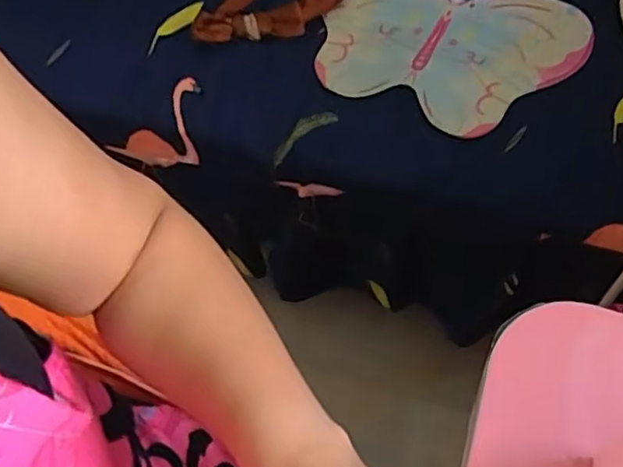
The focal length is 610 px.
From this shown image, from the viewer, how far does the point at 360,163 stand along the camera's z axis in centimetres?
74.2

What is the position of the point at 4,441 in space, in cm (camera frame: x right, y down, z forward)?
(-10.3, 7.0, 22.7)

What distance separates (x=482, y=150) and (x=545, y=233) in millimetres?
123

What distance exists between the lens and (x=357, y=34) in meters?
0.811

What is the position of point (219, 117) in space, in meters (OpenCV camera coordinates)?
(-0.118, -0.151, 0.807)

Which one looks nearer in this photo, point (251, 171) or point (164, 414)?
point (164, 414)

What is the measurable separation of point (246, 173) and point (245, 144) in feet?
0.127

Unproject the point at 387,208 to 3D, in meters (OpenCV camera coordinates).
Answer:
(0.095, -0.031, 0.751)

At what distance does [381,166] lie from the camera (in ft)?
2.409

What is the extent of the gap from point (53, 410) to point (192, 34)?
66.8 centimetres

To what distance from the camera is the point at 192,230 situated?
1.212ft

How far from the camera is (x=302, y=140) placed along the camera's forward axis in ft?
2.498

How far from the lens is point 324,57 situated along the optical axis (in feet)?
2.575

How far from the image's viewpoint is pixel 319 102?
0.765 meters

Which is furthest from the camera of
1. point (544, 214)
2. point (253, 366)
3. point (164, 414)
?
point (544, 214)

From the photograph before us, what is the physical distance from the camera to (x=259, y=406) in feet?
0.984

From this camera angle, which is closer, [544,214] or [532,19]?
[544,214]

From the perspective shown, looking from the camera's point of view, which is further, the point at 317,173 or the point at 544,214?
the point at 317,173

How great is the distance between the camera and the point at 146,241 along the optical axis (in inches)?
13.68

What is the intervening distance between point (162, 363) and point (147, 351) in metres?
0.015

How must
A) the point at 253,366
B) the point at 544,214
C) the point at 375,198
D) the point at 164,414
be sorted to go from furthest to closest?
the point at 375,198 → the point at 544,214 → the point at 164,414 → the point at 253,366

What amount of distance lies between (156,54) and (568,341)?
0.702 meters

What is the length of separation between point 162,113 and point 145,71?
0.207ft
